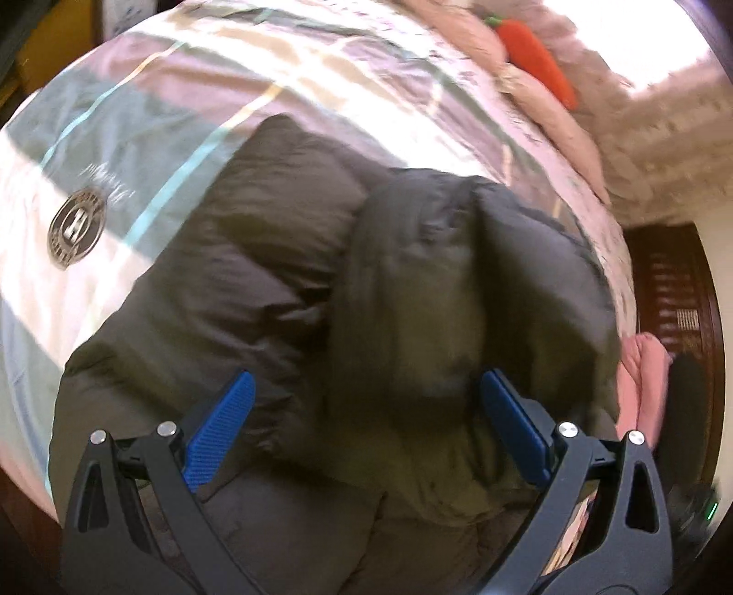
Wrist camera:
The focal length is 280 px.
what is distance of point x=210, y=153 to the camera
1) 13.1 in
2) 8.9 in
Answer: 2
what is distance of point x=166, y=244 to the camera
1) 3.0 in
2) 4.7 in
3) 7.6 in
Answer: 3
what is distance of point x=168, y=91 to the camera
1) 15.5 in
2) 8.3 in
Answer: 2
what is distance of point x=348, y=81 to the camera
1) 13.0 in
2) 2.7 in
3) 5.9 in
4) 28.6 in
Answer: 1
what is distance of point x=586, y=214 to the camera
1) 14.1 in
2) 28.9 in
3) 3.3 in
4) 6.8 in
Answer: 2
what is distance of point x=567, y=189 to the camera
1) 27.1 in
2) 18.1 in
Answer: 1
